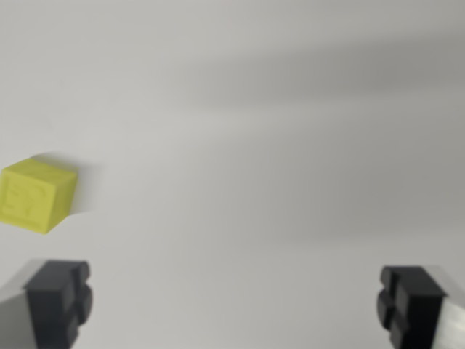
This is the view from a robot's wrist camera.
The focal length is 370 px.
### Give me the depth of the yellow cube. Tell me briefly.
I'd estimate 362 millimetres.

